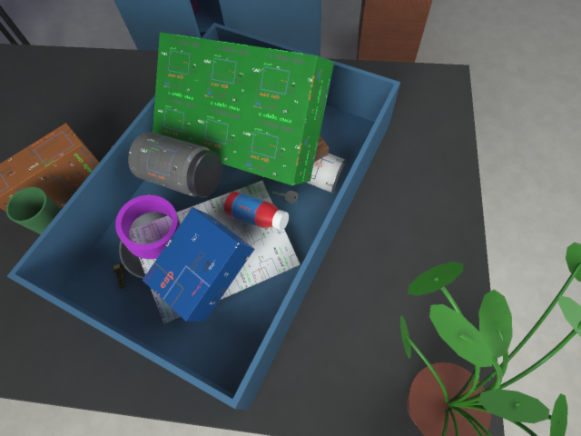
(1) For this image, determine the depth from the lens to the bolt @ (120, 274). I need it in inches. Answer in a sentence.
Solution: It's roughly 27.8 inches from the lens.
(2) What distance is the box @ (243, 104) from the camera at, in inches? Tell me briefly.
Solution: Roughly 25.4 inches.
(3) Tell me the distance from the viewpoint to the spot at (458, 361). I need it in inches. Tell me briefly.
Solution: Somewhere near 24.9 inches.
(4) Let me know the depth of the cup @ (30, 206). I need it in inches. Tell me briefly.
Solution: Estimated at 27.8 inches.
